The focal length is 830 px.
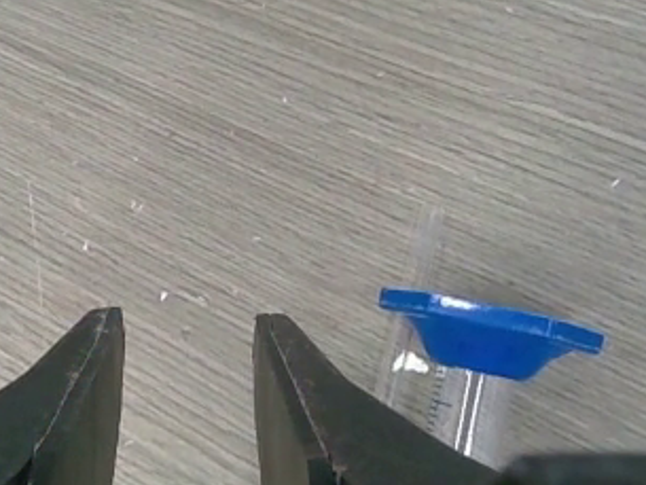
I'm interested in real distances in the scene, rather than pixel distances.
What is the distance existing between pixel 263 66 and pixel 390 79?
0.04 m

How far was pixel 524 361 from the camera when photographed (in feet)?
0.72

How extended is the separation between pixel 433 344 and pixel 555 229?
0.207ft

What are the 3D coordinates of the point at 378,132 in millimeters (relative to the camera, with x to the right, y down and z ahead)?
(17, -36, 278)

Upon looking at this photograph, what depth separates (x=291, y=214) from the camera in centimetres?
27.6

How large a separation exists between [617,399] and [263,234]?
0.12 metres

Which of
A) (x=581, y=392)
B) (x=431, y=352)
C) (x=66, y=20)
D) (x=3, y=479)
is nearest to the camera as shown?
(x=3, y=479)

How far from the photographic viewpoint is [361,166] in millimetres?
277

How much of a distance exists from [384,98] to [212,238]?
0.241 feet

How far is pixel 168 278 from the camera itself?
0.28 metres

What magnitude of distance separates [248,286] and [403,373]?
0.184ft

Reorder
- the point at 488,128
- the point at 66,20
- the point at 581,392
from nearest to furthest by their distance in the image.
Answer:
the point at 581,392 → the point at 488,128 → the point at 66,20

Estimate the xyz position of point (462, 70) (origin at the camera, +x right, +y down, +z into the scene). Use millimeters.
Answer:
(44, -56, 279)

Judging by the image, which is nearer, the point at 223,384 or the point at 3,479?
the point at 3,479

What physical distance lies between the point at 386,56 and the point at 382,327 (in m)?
0.09

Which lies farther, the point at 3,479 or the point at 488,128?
the point at 488,128

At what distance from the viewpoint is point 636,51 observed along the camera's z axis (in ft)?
0.89

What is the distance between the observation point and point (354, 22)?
0.946 feet

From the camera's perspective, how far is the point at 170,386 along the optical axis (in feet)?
0.88

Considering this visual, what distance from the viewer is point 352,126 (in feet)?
0.92

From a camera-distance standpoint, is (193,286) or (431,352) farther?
(193,286)

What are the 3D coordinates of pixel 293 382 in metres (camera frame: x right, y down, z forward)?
(-0.004, 0.018, 0.106)

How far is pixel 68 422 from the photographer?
8.9 cm
